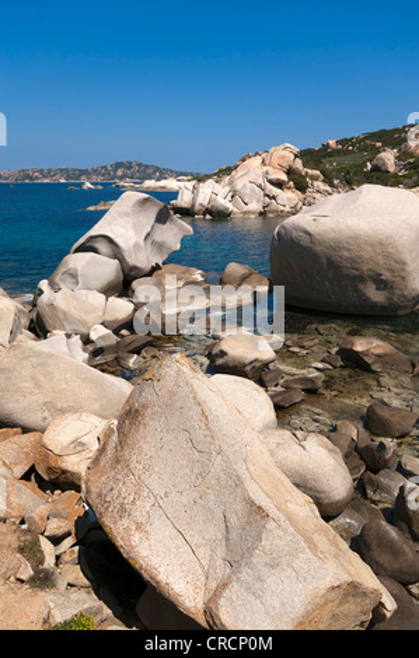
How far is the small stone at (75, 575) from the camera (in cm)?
485.9
